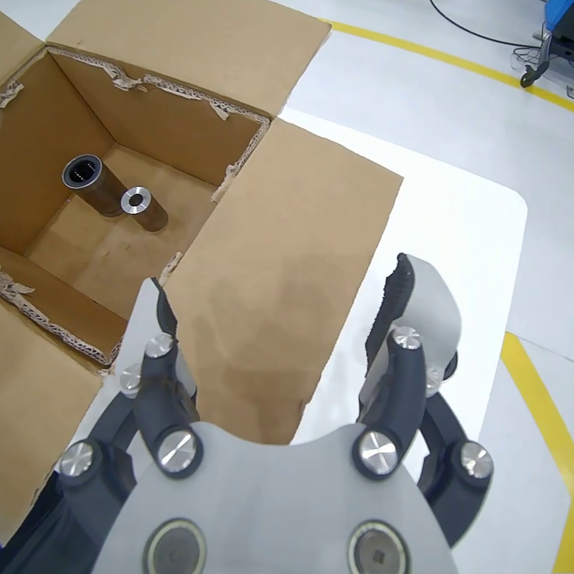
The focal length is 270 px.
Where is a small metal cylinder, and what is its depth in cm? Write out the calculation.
Location: (87, 175)
Endpoints: (84, 200), (109, 170)
Size in the image = √((109 − 84)² + (200 − 170)²) = 39 px
True size ≈ 4.9 cm
Distance = focal length × true size / size in the image = 270 × 4.9 / 39 = 33.9 cm
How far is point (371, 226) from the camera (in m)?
0.194
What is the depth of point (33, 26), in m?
1.488
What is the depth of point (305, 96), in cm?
131.2
